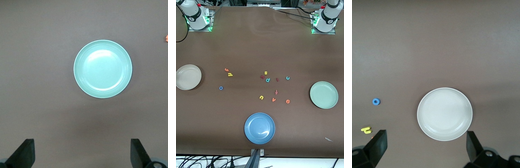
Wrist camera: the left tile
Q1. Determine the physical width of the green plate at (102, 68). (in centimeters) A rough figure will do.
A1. 20

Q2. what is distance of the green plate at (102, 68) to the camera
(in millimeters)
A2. 567

